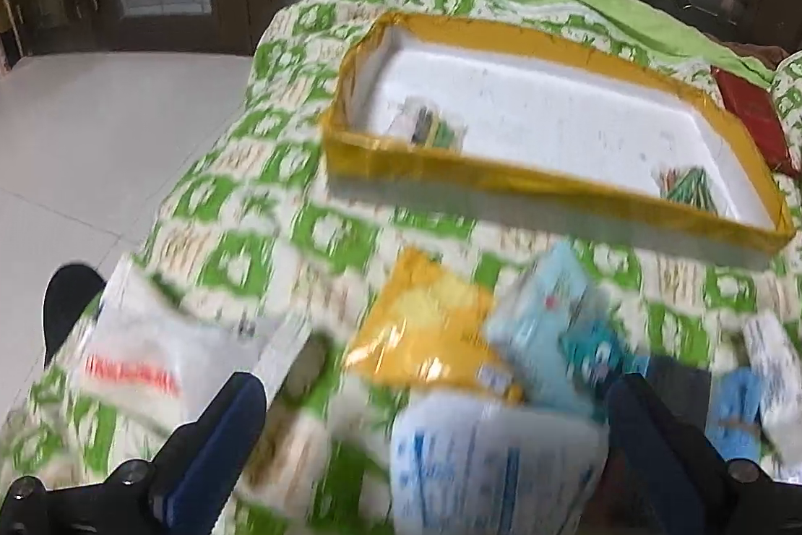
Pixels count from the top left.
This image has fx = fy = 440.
Would the light blue packet at pixel x=549, y=313 be left of centre in a horizontally flipped copy of this image?
=> yes
Discarding the one that sits lower in the picture, which of the yellow packet at pixel x=425, y=328 or the white-and-blue packet at pixel x=491, y=472 is kept?
=> the yellow packet
Which is horizontally closer to the right edge of the image, the yellow packet at pixel x=425, y=328 or the light blue packet at pixel x=549, y=313?
=> the light blue packet
